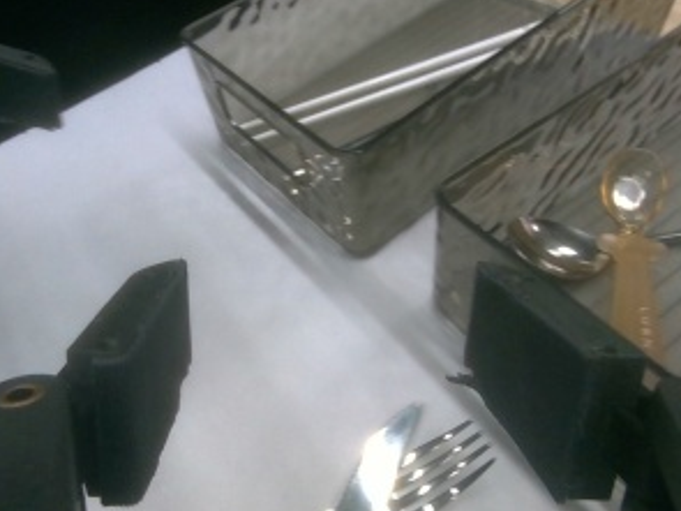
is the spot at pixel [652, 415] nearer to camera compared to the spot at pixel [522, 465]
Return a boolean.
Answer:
True
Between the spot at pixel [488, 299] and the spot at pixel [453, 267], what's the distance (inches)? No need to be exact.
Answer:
5
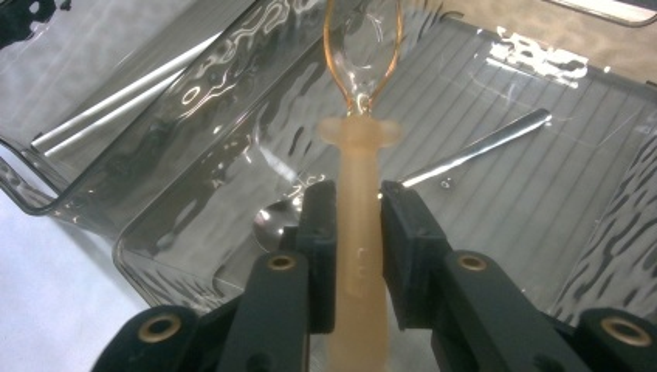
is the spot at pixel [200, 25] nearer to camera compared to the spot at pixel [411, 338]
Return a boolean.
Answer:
False
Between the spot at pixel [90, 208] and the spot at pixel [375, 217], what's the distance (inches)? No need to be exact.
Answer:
5
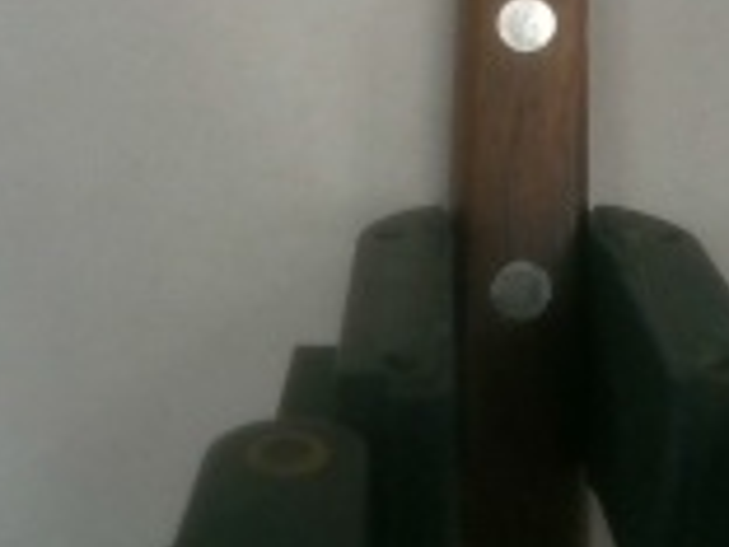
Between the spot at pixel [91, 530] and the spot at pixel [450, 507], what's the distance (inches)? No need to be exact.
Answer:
2
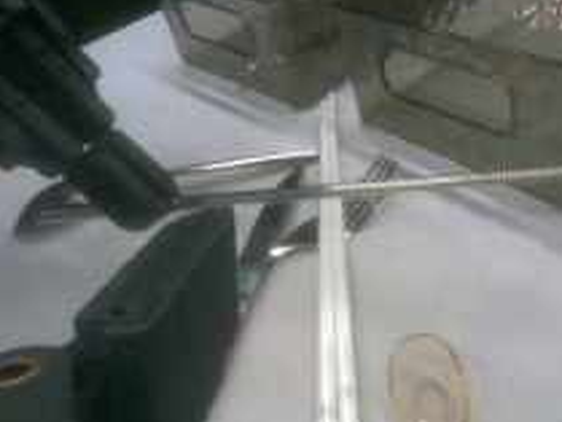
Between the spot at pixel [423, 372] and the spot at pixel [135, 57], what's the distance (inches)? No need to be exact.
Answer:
15
